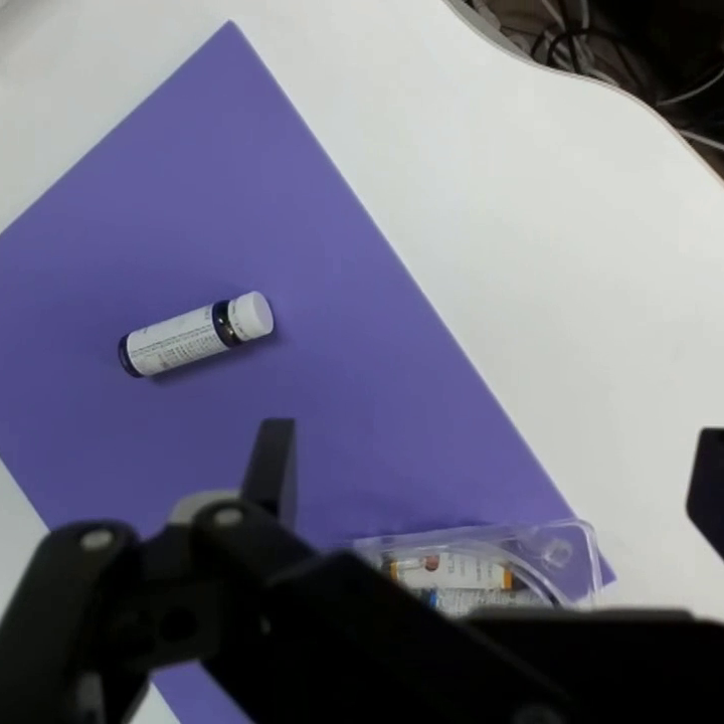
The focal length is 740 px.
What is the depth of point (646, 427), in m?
0.342
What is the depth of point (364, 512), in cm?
38.2
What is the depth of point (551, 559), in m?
0.339
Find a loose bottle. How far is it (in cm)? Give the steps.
Location: (181, 340)
Edges: (121, 362), (270, 309)
Apparent span = √((270 − 121)² + (362 − 309)²) = 158 px
Physical span ≈ 8.1 cm
Depth = focal length × physical span / apparent span = 740 × 8.1 / 158 = 37.9 cm
